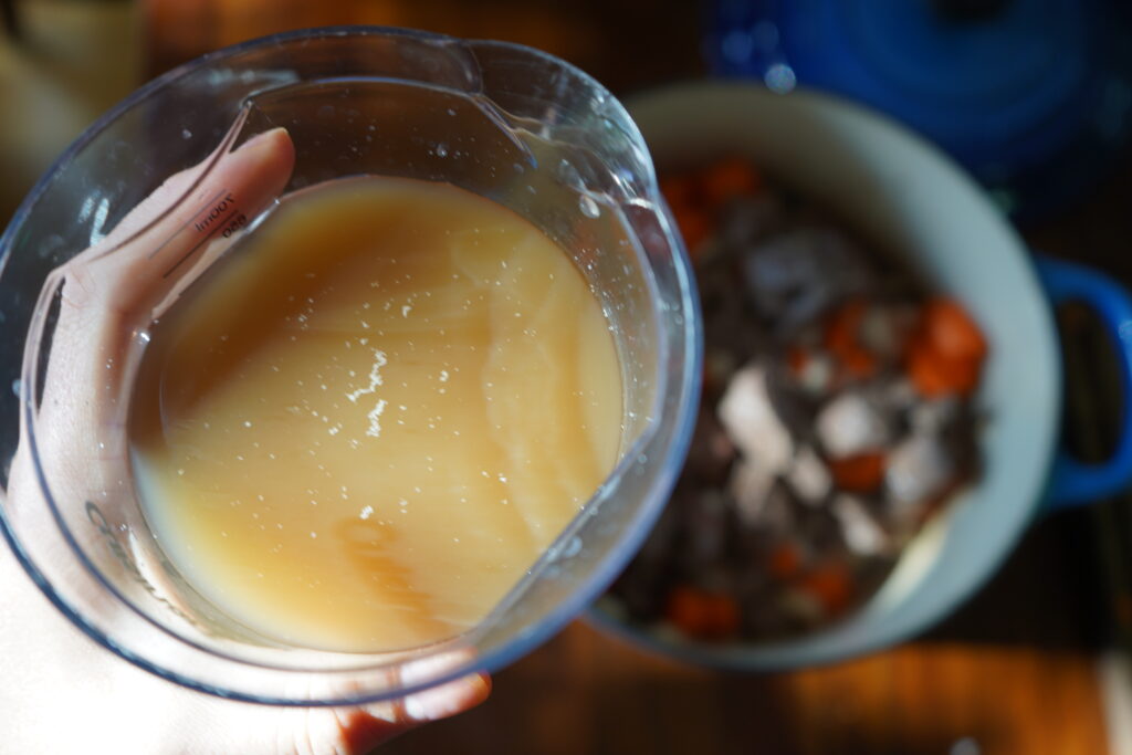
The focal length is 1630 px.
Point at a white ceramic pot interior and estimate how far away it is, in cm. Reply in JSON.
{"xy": [956, 265], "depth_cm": 66.7}
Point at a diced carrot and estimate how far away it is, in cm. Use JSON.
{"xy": [702, 612], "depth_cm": 65.4}
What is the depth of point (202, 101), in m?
0.501
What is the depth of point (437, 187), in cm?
51.4
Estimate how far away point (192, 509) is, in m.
0.488
